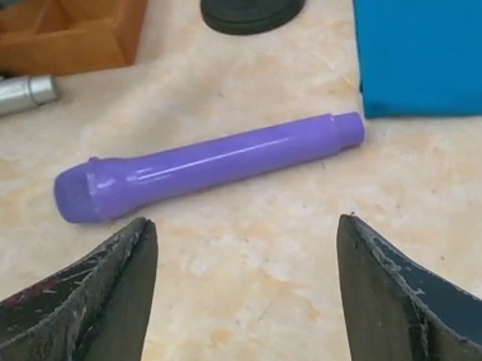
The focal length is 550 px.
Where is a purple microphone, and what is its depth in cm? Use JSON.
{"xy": [105, 186], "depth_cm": 38.9}
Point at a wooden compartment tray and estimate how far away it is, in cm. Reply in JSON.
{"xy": [69, 33], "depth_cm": 52.0}
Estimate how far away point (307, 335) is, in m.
0.34
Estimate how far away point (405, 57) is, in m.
0.46
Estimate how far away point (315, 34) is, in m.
0.54
